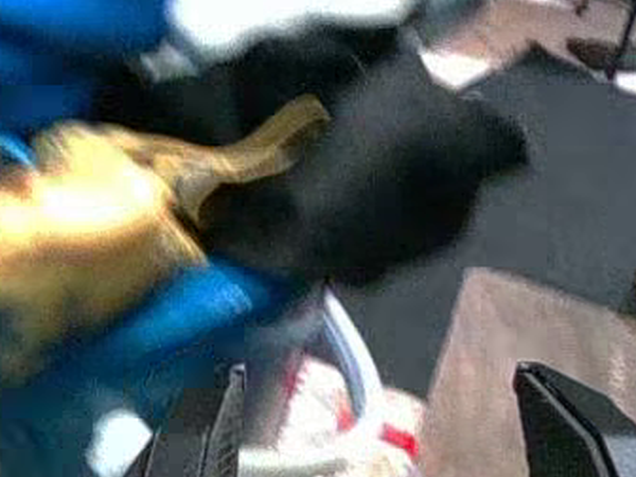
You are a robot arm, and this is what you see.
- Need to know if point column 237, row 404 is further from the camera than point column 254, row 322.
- No
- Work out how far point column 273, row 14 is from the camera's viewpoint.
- About 0.195 m
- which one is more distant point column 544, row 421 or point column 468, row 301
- Point column 468, row 301
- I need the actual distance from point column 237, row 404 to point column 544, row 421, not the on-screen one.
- About 0.041 m
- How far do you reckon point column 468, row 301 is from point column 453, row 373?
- About 0.140 m
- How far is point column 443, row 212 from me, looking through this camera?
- About 0.183 m
